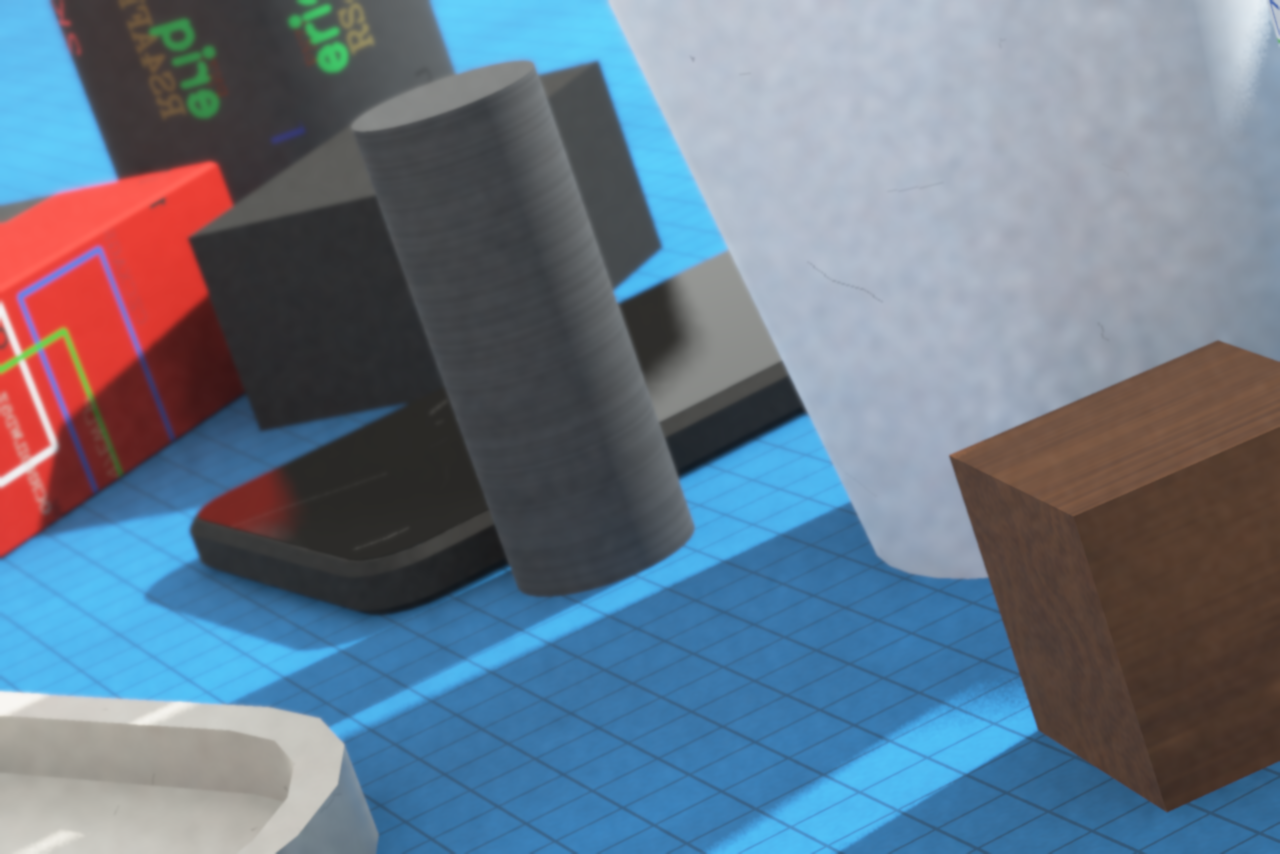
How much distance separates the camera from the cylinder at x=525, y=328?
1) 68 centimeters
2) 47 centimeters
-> 2
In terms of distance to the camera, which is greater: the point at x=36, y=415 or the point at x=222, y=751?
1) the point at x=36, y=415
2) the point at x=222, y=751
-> 1
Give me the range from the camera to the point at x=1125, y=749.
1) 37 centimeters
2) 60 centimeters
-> 1
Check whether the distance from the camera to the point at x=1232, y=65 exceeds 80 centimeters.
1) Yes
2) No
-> 2
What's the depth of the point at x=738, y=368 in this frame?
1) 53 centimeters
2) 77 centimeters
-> 1
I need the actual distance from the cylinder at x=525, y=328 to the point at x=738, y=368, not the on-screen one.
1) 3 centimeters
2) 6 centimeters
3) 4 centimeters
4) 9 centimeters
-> 2
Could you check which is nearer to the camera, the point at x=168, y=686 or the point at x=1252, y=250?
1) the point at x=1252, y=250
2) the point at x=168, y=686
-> 1
